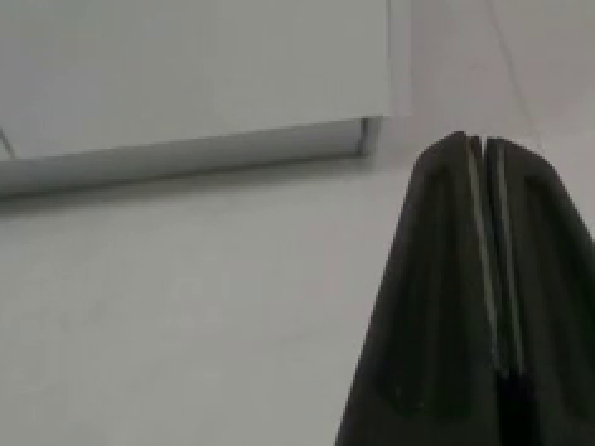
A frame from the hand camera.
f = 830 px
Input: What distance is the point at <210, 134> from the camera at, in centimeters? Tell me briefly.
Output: I'd estimate 89.7 centimetres.
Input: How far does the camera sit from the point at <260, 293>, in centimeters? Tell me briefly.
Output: 88.6 centimetres.
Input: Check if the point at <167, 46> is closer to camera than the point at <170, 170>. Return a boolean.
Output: true
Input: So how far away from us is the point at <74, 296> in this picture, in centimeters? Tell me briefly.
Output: 90.9 centimetres.
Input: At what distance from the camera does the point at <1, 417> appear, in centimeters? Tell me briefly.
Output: It's roughly 83.2 centimetres from the lens.
